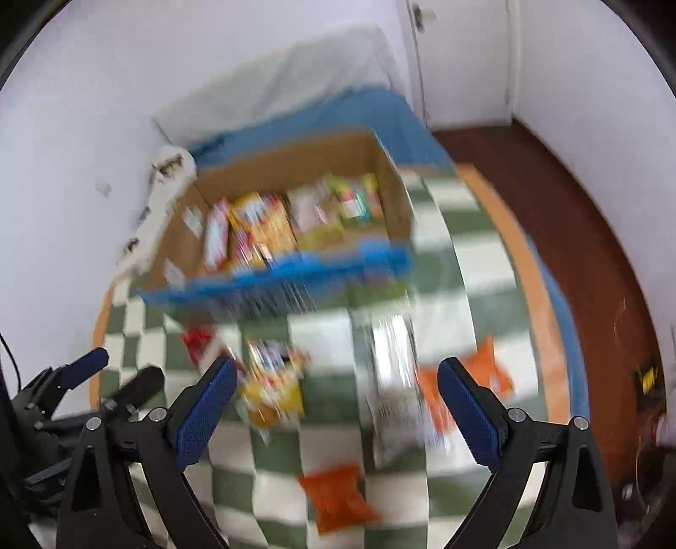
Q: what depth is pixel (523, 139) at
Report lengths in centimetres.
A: Around 137.1 centimetres.
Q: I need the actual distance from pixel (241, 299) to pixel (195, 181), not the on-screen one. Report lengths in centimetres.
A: Around 25.8 centimetres.
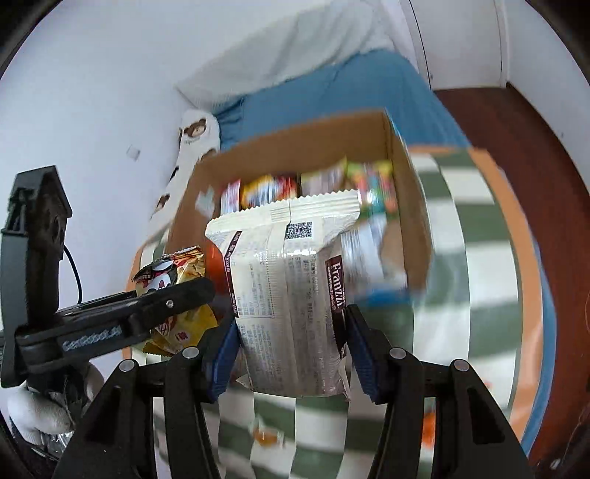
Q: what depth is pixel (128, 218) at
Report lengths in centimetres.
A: Around 94.4 centimetres.
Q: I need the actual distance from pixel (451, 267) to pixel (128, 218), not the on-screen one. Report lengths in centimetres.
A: Around 128.1 centimetres.
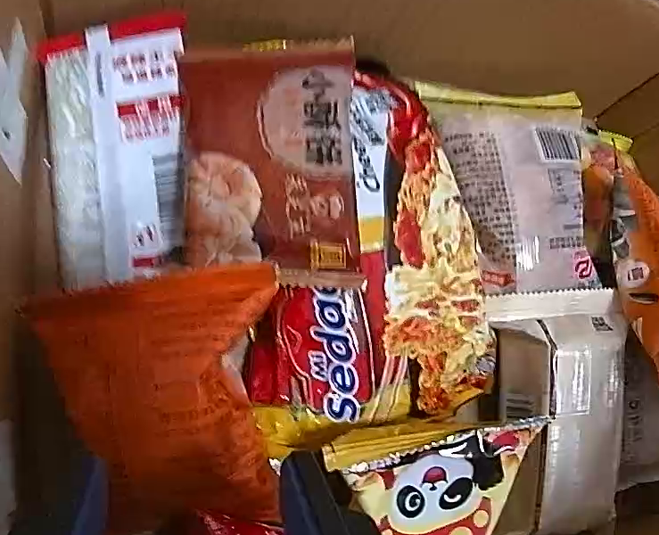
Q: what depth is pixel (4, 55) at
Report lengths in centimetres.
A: Around 13.7 centimetres.
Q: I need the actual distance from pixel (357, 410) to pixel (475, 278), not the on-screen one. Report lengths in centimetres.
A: Around 7.2 centimetres.
